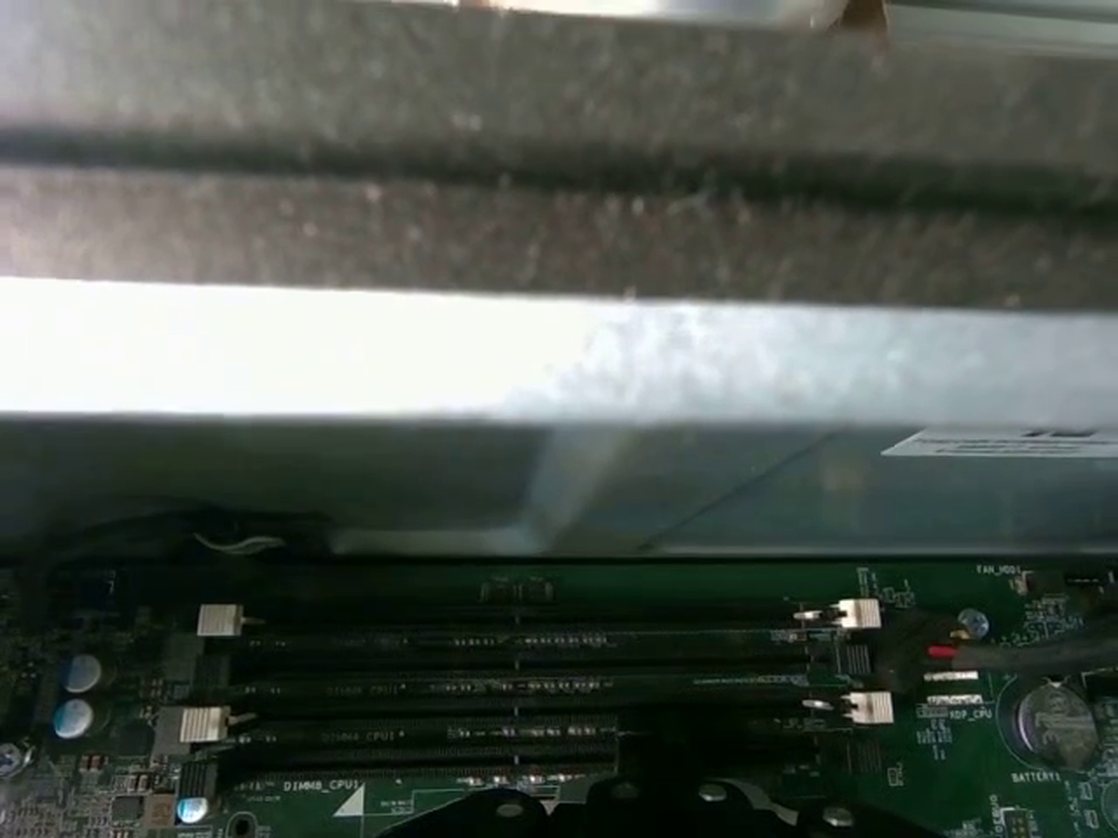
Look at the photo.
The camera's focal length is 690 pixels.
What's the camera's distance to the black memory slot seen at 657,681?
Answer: 0.164 m
